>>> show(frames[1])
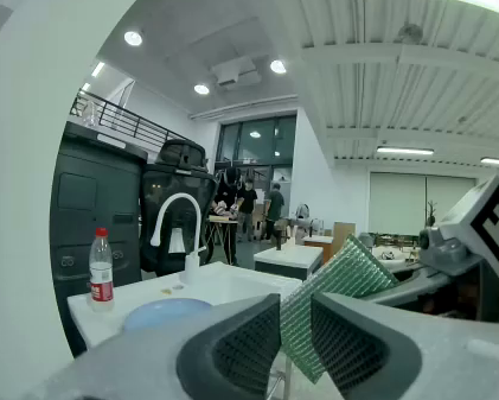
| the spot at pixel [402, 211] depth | 4.2 m. |
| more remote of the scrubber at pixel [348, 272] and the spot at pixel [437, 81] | The spot at pixel [437, 81]. |
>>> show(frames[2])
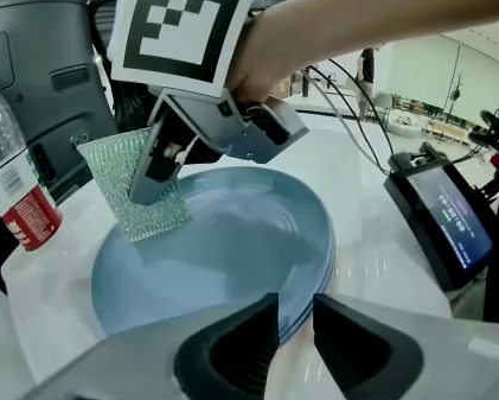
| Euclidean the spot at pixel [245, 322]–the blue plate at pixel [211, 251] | 0.1 m. |
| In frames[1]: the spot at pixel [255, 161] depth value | 6.7 m. |
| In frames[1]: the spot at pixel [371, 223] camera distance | 4.6 m. |
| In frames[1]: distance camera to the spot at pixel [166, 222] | 1.2 m. |
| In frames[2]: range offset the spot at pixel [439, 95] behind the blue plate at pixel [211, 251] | 2.6 m. |
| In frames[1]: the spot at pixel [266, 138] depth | 6.6 m. |
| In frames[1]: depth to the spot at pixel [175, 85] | 5.9 m. |
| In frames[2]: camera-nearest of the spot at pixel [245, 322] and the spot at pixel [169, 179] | The spot at pixel [245, 322]. |
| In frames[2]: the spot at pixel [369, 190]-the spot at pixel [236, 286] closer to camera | The spot at pixel [236, 286]. |
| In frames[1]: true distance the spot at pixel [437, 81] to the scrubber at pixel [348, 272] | 2.9 m. |
